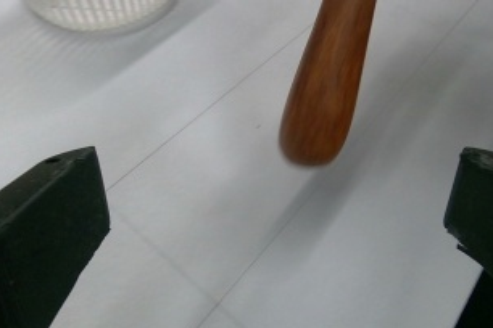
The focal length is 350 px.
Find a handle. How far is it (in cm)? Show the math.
Location: (323, 89)
Endpoints: (297, 72), (358, 87)
Apparent size = √((358 − 297)² + (87 − 72)²) = 63 px
Actual size ≈ 2.6 cm
Depth = focal length × actual size / apparent size = 350 × 2.6 / 63 = 14.4 cm
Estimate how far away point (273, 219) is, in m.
0.211
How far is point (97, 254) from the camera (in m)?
0.189
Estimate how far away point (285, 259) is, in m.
0.201
